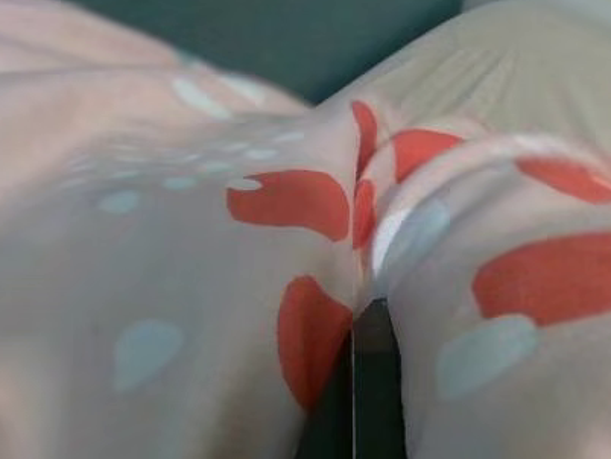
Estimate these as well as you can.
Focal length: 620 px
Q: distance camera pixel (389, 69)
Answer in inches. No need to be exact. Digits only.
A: 26
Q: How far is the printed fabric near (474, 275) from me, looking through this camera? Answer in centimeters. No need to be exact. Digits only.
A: 8
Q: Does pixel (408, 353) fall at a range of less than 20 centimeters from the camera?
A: Yes
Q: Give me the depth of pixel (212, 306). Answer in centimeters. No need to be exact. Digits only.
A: 9
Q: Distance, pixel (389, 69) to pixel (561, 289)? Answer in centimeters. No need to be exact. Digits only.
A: 61
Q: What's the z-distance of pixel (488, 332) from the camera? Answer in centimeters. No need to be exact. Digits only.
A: 7
